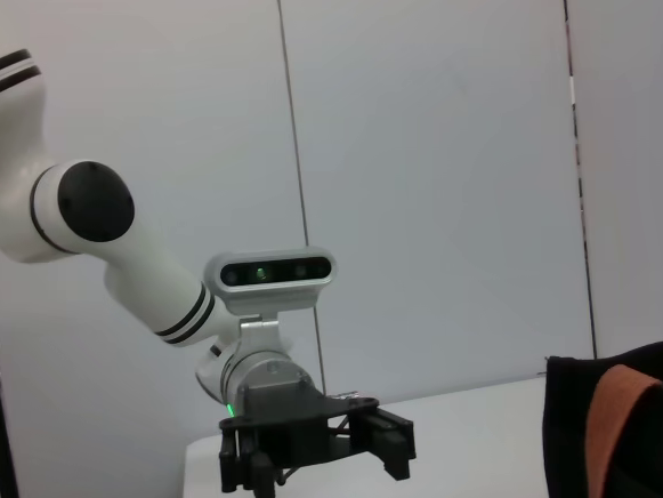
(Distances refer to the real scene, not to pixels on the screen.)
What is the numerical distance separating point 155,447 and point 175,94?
1.472 feet

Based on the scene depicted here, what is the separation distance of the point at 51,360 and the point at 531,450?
22.53 inches

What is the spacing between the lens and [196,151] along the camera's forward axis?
88.4 centimetres

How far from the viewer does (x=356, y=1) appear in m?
0.907

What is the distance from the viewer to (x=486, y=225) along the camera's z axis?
96.8 cm

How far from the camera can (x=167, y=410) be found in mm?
887

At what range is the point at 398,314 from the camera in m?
0.953

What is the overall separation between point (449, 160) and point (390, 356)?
282 millimetres

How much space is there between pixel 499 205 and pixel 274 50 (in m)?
0.372

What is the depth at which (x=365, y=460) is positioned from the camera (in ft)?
2.502

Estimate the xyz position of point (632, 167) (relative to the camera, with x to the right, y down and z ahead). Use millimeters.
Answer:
(381, -103, 883)

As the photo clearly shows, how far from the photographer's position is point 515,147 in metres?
0.966

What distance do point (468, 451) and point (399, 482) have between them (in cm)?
9.8

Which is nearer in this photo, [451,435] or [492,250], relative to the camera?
[451,435]

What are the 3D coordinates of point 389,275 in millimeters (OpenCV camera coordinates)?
(80, 37, 946)

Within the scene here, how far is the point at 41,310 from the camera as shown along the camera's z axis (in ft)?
2.787

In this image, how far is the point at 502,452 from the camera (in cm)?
74.0

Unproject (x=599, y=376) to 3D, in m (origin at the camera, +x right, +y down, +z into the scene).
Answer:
(0.117, 0.055, 0.304)

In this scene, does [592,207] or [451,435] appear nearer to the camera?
[451,435]

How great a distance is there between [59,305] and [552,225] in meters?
0.669
